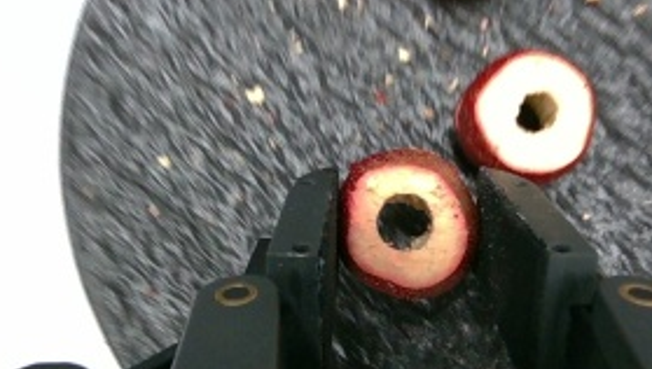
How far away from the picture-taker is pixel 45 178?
0.524ft

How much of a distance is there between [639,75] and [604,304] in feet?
0.28

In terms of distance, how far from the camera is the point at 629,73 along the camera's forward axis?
121 millimetres

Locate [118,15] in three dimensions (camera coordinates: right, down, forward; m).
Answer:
(-0.055, -0.045, 0.138)

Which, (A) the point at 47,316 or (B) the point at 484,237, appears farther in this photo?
(A) the point at 47,316

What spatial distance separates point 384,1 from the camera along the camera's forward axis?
0.14 m

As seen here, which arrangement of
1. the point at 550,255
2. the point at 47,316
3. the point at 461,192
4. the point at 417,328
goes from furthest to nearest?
1. the point at 47,316
2. the point at 417,328
3. the point at 461,192
4. the point at 550,255

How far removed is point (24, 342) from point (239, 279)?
4.59 inches

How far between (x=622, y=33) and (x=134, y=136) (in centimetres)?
12.9

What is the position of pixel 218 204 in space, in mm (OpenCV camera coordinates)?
(-28, 5, 135)

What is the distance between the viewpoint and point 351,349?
12.6 cm

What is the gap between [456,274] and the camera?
89 millimetres

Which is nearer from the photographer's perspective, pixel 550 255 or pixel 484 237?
pixel 550 255

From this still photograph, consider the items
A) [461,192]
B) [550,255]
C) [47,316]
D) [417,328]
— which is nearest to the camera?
[550,255]

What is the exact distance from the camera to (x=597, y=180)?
0.12m

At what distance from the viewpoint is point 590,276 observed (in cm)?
6.7

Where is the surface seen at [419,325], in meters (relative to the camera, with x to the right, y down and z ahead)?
(0.023, 0.035, 0.125)

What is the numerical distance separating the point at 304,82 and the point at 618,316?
99 millimetres

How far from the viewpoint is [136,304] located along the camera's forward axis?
128mm

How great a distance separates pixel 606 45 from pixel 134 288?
0.438 ft

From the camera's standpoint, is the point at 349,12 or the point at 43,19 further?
the point at 43,19

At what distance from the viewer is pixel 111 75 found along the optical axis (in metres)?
0.14
